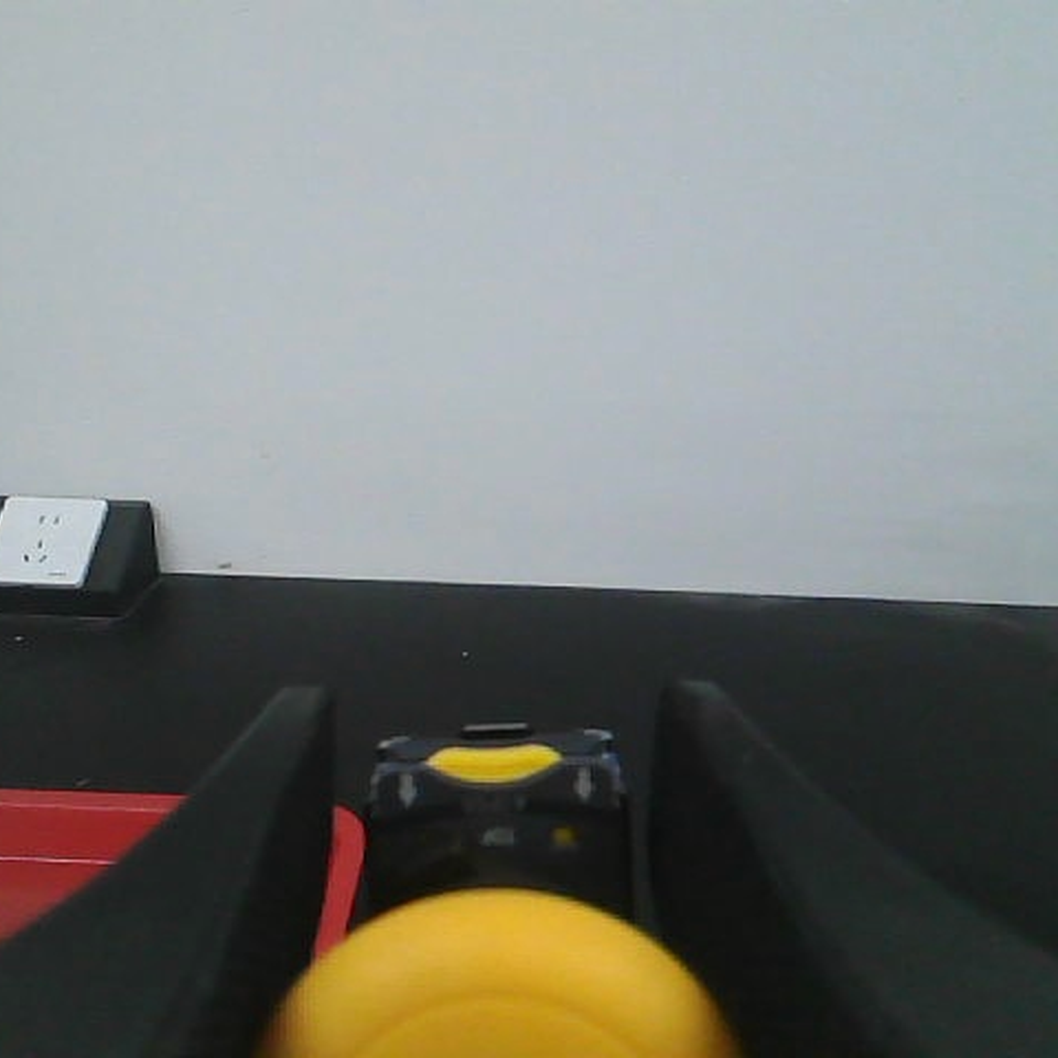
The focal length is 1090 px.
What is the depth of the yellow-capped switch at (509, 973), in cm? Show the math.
True size ≈ 3.2 cm
Edges: (305, 973), (691, 973)
Apparent size = 691 - 305 = 386 px
Distance = focal length · true size / apparent size = 1090 · 3.2 / 386 = 9.0 cm
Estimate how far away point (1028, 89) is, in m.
0.778
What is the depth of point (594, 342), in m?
0.875
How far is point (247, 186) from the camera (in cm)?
83.1
